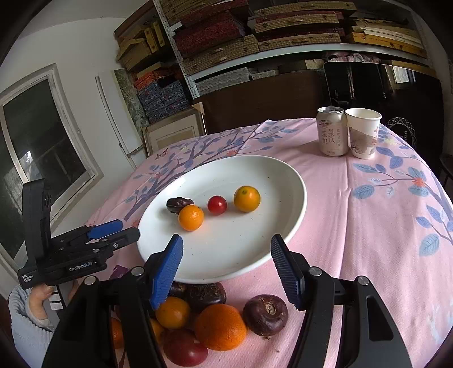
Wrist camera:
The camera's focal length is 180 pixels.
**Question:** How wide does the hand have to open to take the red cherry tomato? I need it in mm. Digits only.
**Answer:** 29

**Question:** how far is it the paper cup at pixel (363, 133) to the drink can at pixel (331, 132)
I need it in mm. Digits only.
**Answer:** 63

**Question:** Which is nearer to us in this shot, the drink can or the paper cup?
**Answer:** paper cup

